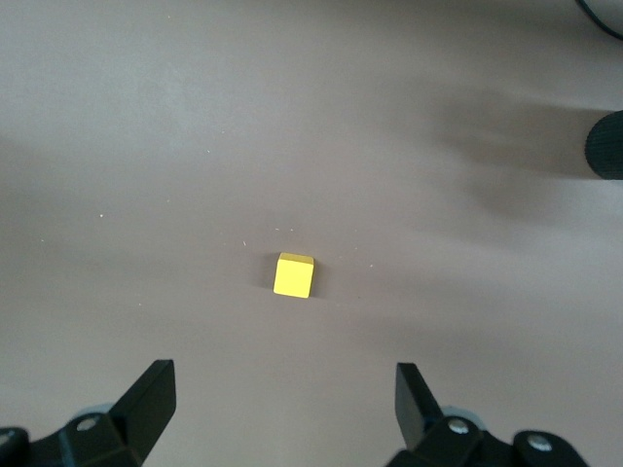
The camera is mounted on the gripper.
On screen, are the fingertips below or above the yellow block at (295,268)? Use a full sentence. The fingertips appear below the yellow block at (295,268) in the photo.
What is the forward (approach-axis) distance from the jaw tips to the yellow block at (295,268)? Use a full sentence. The fingertips would draw level with the yellow block at (295,268) after a forward move of 0.358 meters.
